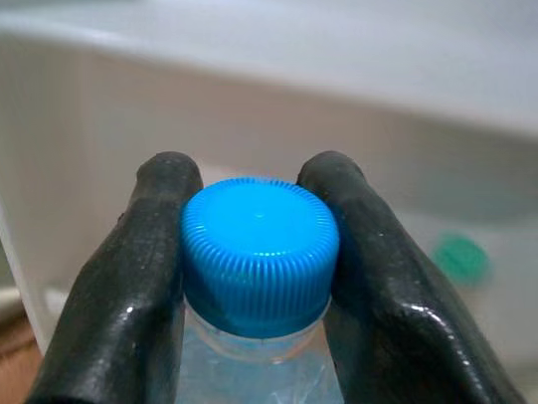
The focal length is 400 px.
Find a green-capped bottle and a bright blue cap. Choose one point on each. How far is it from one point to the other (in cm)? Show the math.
Green-capped bottle: pixel (461, 260), depth ≈ 22.4 cm
Bright blue cap: pixel (260, 254), depth ≈ 6.4 cm
Offset across the image ≈ 13.8 cm
Depth offset = 22.4 - 6.4 = 16.0 cm
Total distance = √(offset across the image² + depth offset²) = √(13.8² + 16.0²) = 21.1 cm
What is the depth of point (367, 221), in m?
0.069
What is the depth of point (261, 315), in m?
0.066
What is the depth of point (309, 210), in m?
0.074
